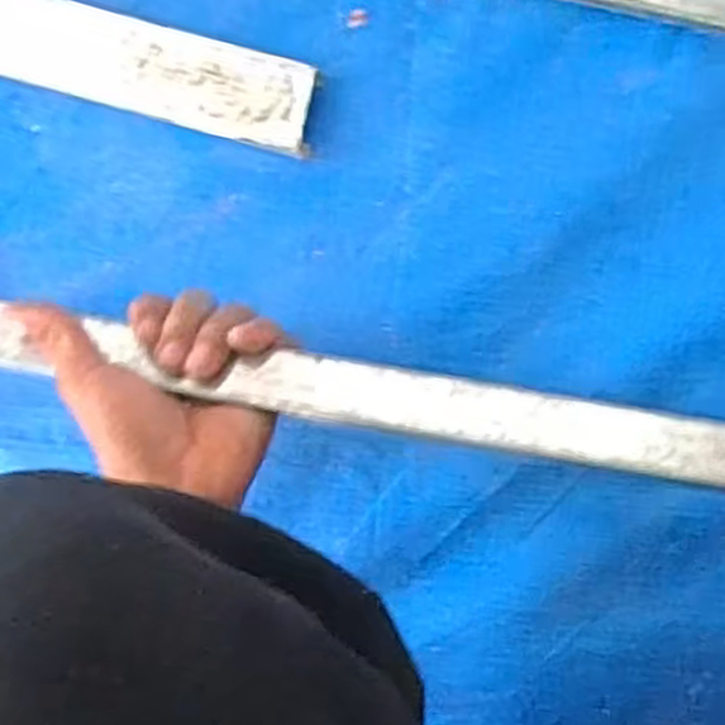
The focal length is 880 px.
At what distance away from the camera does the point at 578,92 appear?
54.6 cm

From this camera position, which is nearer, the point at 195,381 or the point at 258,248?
the point at 195,381

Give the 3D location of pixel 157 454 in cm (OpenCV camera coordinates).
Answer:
(-9.9, 4.7, 45.0)

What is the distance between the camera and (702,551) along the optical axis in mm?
518

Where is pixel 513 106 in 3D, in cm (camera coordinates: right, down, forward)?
(9.3, -15.1, 55.5)

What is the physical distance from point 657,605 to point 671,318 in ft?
0.594

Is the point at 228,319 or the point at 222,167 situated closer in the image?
the point at 228,319

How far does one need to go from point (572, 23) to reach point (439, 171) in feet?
0.376

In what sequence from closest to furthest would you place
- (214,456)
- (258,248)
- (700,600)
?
(214,456) < (700,600) < (258,248)

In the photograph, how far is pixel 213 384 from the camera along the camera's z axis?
500 mm

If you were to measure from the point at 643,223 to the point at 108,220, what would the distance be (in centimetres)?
33.2

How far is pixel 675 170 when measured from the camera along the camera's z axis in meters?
0.533

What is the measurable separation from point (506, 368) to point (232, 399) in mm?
170

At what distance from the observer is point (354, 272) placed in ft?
1.850

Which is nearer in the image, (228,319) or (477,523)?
(228,319)

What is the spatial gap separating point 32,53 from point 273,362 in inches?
9.83

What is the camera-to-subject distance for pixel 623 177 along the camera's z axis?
1.772 feet

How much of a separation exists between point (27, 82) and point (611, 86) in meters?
0.351

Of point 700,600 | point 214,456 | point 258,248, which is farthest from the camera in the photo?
point 258,248

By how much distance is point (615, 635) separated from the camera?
528 mm

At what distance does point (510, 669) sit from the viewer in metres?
0.541

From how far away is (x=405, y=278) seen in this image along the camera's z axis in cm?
55.9

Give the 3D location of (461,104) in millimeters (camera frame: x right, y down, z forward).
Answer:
(63, -152, 561)
